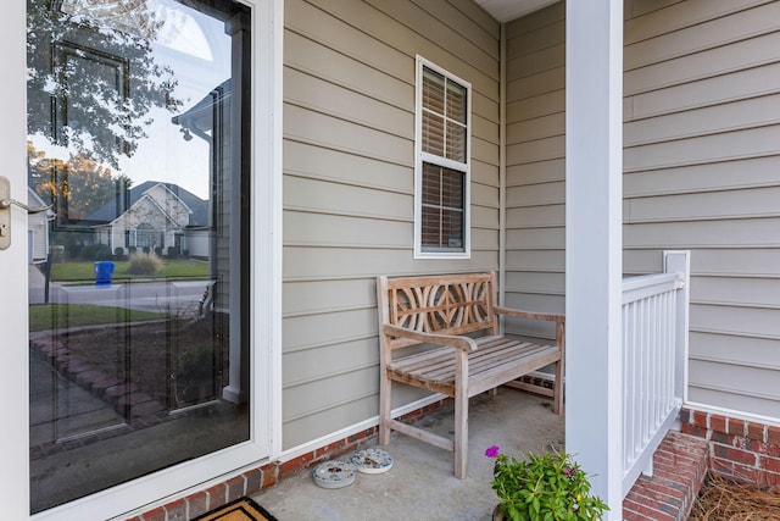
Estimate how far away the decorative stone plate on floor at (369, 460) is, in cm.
221.5
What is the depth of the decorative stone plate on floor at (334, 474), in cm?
206.1
